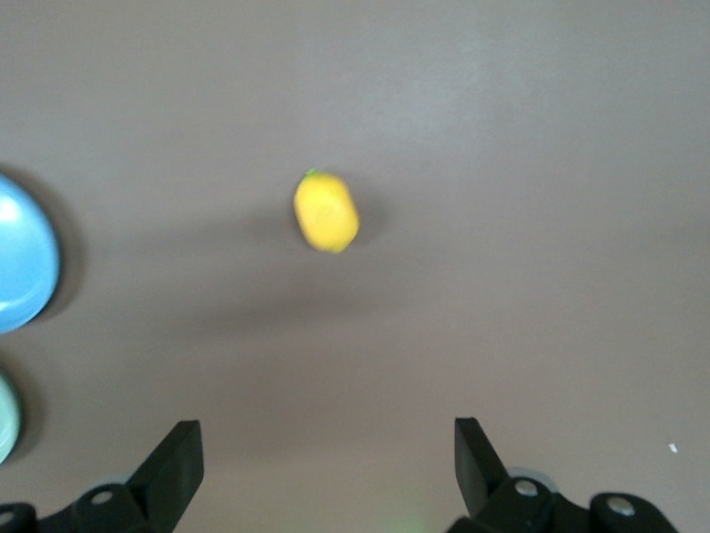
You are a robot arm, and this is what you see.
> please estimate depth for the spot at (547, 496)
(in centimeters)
10.1
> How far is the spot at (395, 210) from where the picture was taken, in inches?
19.4
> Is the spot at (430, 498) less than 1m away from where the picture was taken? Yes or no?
Yes
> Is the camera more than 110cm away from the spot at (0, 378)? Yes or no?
No
